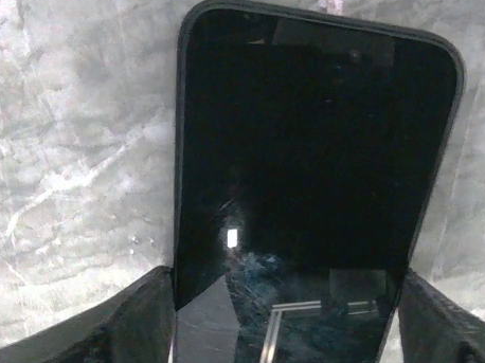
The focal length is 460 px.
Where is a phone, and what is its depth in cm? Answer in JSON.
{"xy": [319, 94], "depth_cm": 11.6}
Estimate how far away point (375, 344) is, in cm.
15.6
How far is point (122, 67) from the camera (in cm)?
12.1
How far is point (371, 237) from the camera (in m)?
0.136
